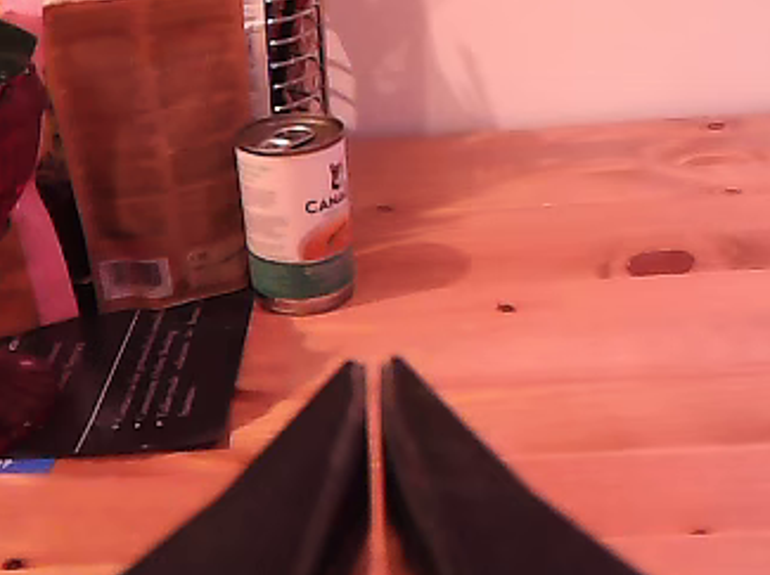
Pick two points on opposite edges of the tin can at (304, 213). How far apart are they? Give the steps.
Actual size ≈ 5.2 cm
Edge pixels: (244, 218), (350, 210)
Size in pixels = √((350 - 244)² + (218 - 210)²) = 106 px
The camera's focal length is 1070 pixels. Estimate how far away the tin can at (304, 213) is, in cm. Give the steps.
Distance = focal length × actual size / size in pixels = 1070 × 5.2 / 106 = 52.5 cm
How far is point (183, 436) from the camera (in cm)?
43.5
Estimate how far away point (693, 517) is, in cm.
37.3
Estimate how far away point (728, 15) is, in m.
0.703
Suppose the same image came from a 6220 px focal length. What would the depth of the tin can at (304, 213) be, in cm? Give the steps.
Distance = focal length × actual size / size in pixels = 6220 × 5.2 / 106 = 305.1 cm
